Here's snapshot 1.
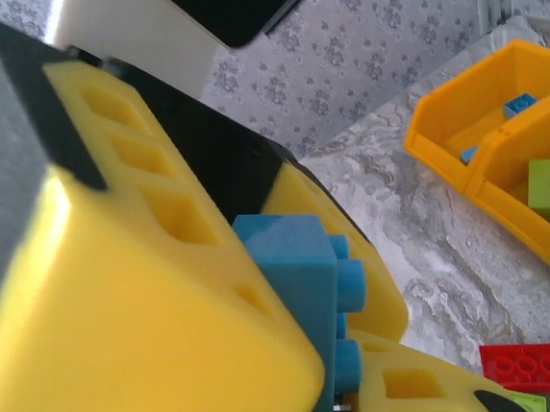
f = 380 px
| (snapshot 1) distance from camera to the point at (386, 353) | 7.6 cm |
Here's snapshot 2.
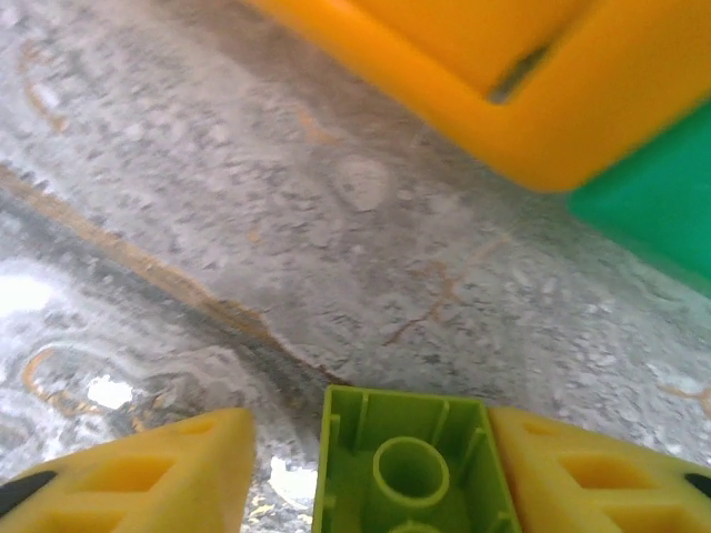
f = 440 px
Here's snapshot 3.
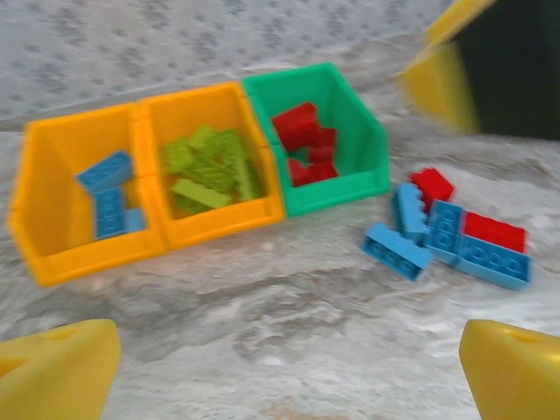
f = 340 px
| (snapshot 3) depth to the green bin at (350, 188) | 36.5 cm |
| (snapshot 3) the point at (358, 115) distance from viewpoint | 38.4 cm |
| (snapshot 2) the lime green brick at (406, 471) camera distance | 8.0 cm |
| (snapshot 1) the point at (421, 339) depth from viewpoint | 35.5 cm |
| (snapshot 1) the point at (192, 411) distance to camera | 4.4 cm |
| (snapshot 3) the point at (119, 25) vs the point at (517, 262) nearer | The point at (517, 262) |
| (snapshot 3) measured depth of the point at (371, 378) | 29.2 cm |
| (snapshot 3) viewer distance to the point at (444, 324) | 31.8 cm |
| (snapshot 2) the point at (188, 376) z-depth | 9.1 cm |
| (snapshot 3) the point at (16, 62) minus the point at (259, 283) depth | 12.8 cm |
